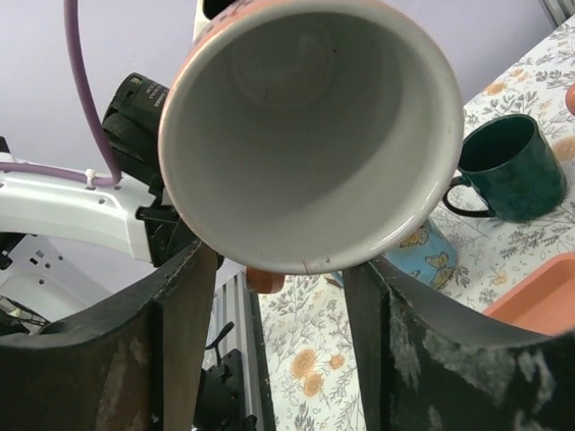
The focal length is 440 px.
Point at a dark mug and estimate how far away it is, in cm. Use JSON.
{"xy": [509, 168], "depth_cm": 43.1}
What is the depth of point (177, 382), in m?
0.095
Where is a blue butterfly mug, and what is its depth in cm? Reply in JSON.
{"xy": [424, 255], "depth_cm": 46.7}
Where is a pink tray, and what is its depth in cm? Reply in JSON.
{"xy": [572, 292], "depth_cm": 36.3}
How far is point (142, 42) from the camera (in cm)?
68.7
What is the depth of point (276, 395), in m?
0.544
